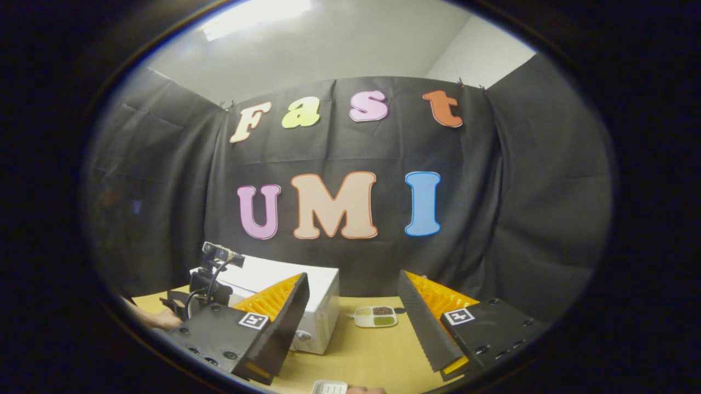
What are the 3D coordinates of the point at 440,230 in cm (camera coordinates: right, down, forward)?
(38.2, 14.8, 67.3)

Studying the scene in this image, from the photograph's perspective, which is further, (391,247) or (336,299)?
(391,247)

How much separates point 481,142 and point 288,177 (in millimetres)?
957

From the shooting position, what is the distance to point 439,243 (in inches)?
26.36

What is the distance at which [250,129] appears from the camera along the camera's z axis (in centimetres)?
80.5

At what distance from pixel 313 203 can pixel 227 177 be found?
1.835 ft

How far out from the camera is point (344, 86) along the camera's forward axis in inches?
30.37

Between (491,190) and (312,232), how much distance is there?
0.872m

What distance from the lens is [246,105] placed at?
831 mm

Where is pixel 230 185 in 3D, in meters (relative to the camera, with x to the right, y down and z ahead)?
(-0.655, -0.090, 0.780)

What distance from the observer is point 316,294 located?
351 mm

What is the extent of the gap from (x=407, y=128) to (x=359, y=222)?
52.9 centimetres

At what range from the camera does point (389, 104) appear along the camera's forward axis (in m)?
0.731

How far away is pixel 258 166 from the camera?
0.779 meters

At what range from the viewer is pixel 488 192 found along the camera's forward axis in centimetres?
64.5

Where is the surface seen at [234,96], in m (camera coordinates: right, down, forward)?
(-0.953, -0.964, 0.929)

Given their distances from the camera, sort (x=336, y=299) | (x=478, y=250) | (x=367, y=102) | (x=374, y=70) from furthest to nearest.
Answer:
(x=374, y=70)
(x=367, y=102)
(x=478, y=250)
(x=336, y=299)

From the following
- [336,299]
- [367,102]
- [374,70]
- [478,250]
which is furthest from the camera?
[374,70]

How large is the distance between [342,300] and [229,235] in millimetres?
694

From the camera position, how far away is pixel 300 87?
31.63 inches

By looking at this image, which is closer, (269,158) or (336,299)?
(336,299)

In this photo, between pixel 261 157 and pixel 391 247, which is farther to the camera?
pixel 261 157

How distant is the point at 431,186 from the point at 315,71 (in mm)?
1454
